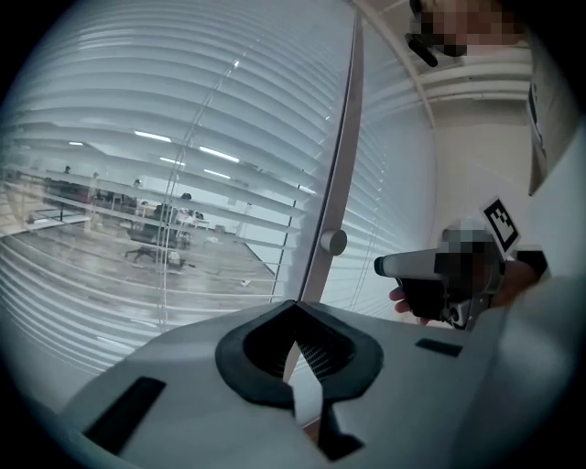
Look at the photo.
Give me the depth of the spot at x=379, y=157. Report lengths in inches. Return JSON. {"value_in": 10}
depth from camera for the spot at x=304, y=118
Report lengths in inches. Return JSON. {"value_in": 5}
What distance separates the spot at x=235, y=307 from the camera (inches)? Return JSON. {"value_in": 5}
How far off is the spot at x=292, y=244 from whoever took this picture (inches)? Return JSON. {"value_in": 6}
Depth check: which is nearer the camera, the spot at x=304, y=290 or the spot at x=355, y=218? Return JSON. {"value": "spot at x=304, y=290"}
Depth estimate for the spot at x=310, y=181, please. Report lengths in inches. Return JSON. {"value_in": 6}
